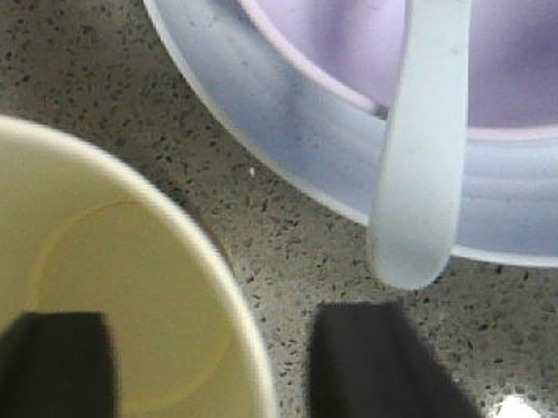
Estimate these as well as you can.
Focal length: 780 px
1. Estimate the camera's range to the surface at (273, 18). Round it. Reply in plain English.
Looks like 18 centimeters.
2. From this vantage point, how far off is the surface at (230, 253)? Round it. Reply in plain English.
It's 24 centimeters away.
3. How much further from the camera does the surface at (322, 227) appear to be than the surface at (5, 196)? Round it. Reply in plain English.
Approximately 9 centimeters.
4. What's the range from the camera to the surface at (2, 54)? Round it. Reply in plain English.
Depth: 24 centimeters.
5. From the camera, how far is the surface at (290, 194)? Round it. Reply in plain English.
24 centimeters.
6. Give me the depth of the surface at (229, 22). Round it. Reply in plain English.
The camera is 22 centimeters from the surface at (229, 22).
